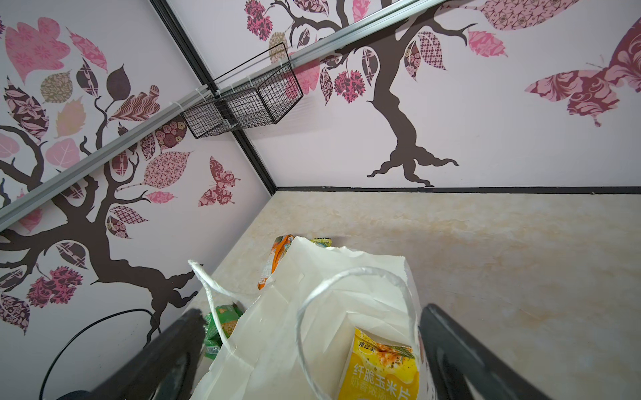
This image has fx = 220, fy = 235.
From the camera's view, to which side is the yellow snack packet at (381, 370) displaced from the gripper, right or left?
right
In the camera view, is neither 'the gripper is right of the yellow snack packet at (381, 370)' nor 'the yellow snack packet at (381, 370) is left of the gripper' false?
no
